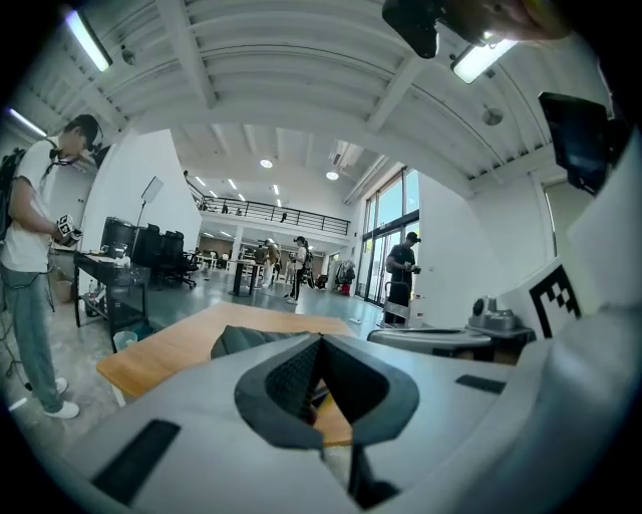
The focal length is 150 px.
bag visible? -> yes
